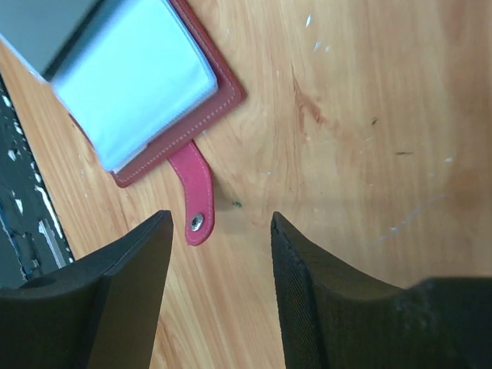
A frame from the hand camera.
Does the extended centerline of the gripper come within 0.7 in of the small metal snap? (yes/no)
no
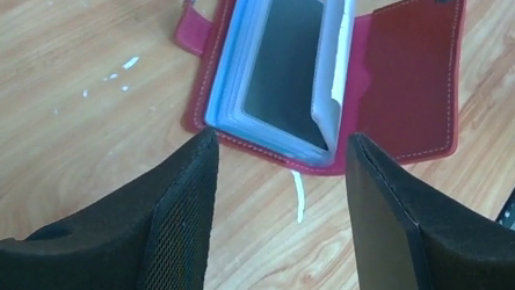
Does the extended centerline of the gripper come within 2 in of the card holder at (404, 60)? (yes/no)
no
